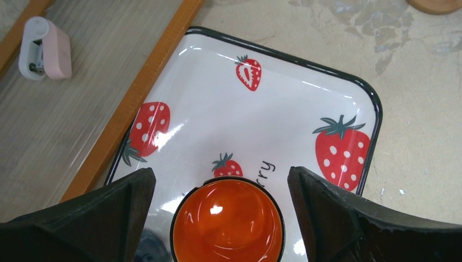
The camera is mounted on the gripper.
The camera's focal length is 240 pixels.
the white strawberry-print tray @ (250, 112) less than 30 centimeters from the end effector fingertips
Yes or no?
Yes.

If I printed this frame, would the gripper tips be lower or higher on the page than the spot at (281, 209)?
Higher.

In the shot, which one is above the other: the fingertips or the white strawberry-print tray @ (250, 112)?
The white strawberry-print tray @ (250, 112).

